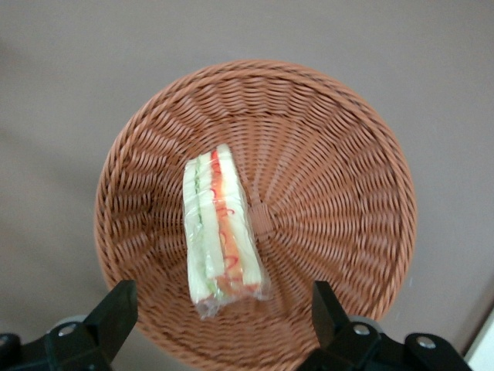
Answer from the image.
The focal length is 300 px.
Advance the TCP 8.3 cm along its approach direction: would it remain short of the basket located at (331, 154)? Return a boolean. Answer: true
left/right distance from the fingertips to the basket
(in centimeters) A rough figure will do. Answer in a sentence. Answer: Measured sideways from the fingers, the position of the basket is 10 cm right.
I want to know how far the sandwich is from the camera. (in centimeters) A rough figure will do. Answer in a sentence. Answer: The camera sees the sandwich at a depth of 22 cm.
